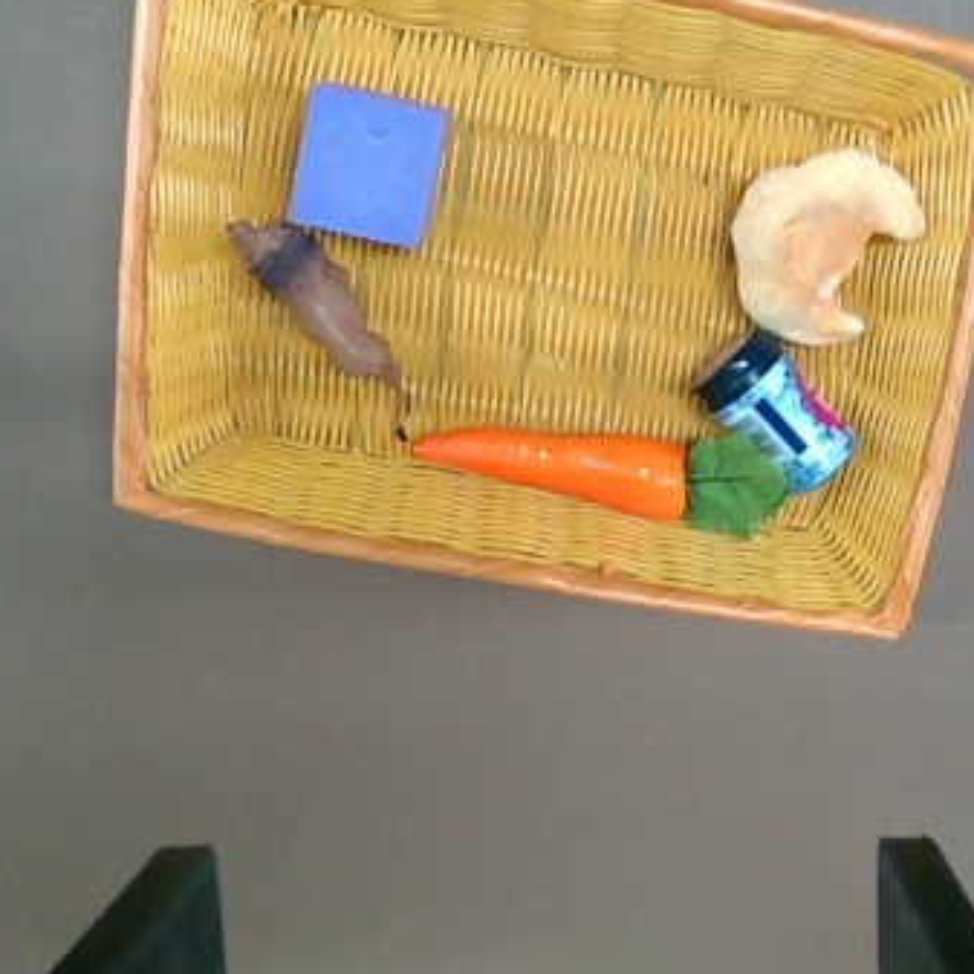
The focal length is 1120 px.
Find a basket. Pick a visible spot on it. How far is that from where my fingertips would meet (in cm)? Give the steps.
Where the fingertips would meet: at (554, 856), depth ≈ 16.4 cm
Basket: at (617, 99), depth ≈ 55.7 cm
Ahead = object depth - fingertip depth = 55.7 - 16.4 = 39.3 cm
Right of the fingertips ≈ 0.5 cm
Down from the fingertips ≈ -23.4 cm
Straight-line distance = sqrt(ahead^2 + right^2 + down^2) = sqrt(39.3^2 + 0.5^2 + (-23.4)^2) = 45.7 cm
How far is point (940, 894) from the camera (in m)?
0.13
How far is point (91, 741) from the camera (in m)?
0.61
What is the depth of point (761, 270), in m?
0.54
